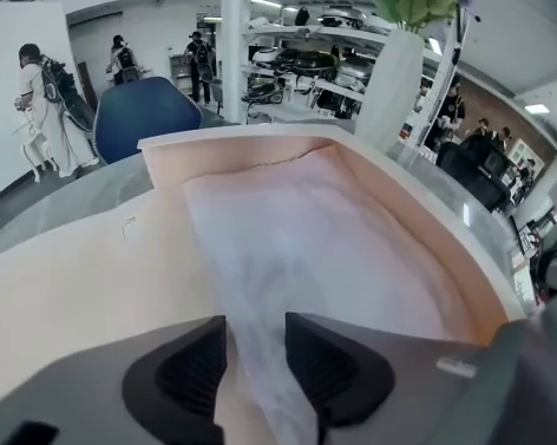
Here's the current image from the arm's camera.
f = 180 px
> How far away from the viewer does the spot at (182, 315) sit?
around 93 mm
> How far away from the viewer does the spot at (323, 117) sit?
around 1842 mm
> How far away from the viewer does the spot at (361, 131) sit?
around 260 mm
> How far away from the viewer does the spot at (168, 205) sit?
around 151 mm
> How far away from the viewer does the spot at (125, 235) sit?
around 124 mm
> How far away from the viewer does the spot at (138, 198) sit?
around 154 mm
